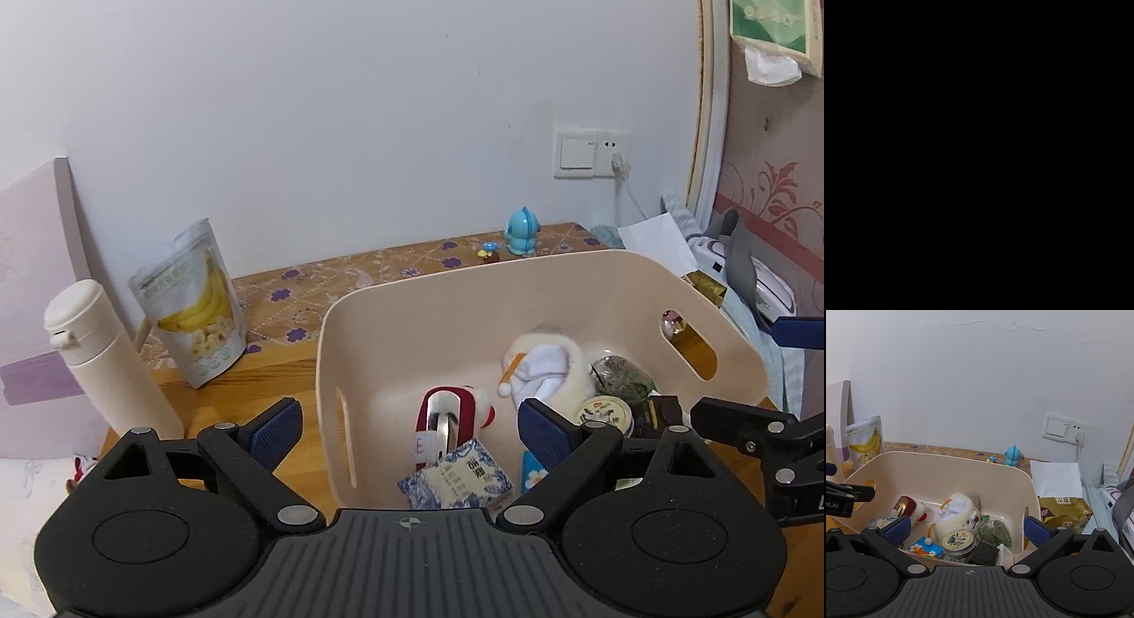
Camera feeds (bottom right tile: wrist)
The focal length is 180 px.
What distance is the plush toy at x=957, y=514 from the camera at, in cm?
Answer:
about 29 centimeters
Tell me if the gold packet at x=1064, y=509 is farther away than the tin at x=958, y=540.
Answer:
yep
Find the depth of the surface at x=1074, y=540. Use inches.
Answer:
about 3 inches
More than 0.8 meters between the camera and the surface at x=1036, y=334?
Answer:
nope
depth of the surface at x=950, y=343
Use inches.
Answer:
about 19 inches
